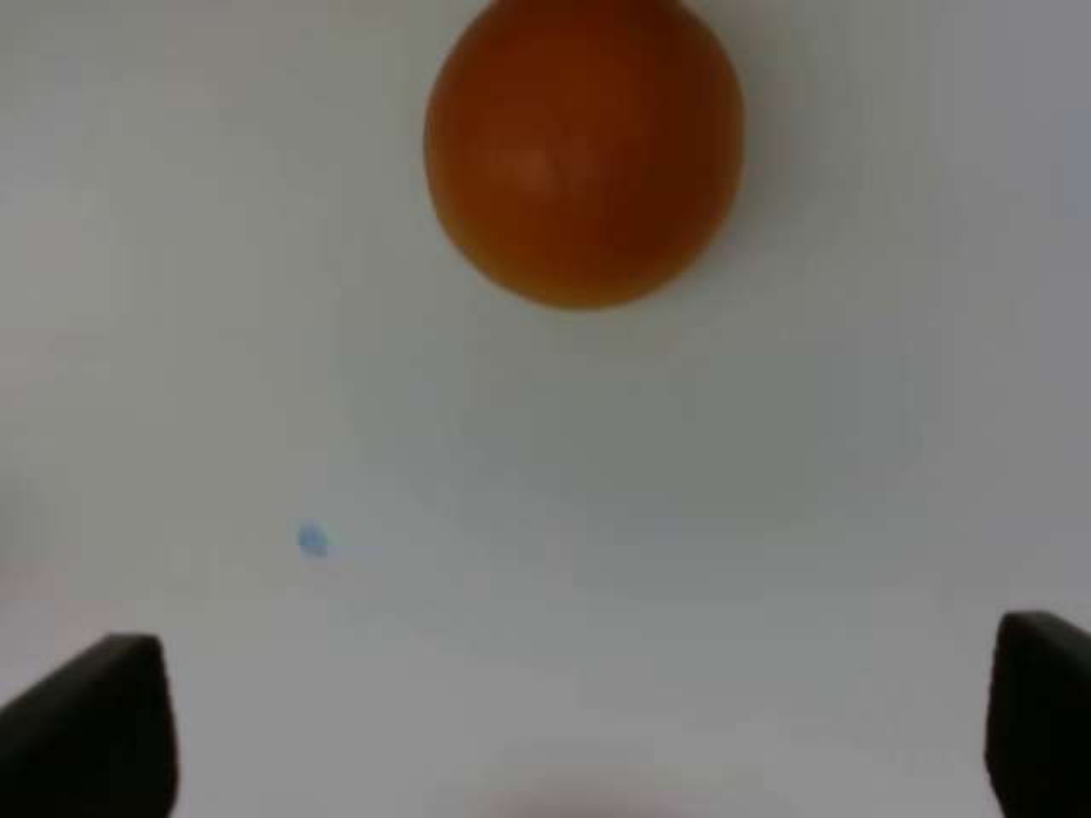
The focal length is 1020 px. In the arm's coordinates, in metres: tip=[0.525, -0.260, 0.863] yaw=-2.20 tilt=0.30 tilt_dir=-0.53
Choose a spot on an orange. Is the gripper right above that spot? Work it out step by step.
Orange: at (583, 154)
Spot straight below the gripper: (578, 490)
Gap right in the picture: about 0.001 m
Gap up in the picture: about 0.074 m
Picture right, in the arm's axes = (cos(yaw), sin(yaw)) = (cos(-2.20), sin(-2.20)) = (-0.589, -0.808)
Picture up, in the arm's axes = (-sin(yaw), cos(yaw)) = (0.808, -0.589)
Move = gap right * picture right + gap up * picture up = 0.001 * (-0.589, -0.808) + 0.074 * (0.808, -0.589) = (0.059, -0.044) m
Target = tip + move = (0.525, -0.260) + (0.059, -0.044) = (0.584, -0.304) m
Distance to move = sqrt(0.059^2 + (-0.044)^2) = 0.074 m
Lined up (within 0.02 m)? 0.074 >= 0.02, so no
